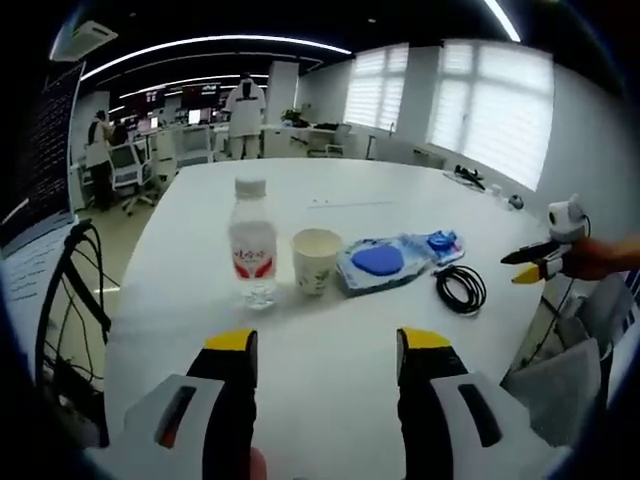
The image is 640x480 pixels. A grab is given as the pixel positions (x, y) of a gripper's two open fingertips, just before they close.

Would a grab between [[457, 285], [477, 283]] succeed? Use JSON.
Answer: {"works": true}

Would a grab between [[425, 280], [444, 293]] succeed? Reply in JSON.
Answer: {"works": false, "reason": "finger_hits_object"}

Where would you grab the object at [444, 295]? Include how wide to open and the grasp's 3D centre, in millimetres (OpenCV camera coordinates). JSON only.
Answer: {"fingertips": [[432, 272], [449, 284]], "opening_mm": 44, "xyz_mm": [224, 78, 369]}

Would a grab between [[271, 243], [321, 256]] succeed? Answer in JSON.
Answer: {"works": false, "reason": "finger_hits_object"}

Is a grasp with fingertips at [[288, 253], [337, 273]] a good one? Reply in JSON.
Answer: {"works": true}

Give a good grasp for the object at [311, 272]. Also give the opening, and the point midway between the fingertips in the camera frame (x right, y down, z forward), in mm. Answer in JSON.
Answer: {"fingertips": [[283, 256], [345, 263]], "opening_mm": 90, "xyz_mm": [-18, 30, 303]}

